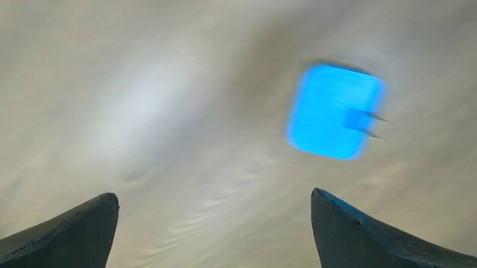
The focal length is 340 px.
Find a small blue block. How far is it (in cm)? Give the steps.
Location: (337, 101)
Edges: (322, 155), (346, 68)
Size in pixels = √((346 - 322)² + (155 - 68)²) = 90 px
Physical size ≈ 6.5 cm
Distance = focal length · physical size / size in pixels = 340 · 6.5 / 90 = 24.6 cm
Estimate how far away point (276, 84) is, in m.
0.254
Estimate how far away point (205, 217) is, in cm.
31.0
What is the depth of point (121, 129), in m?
0.286
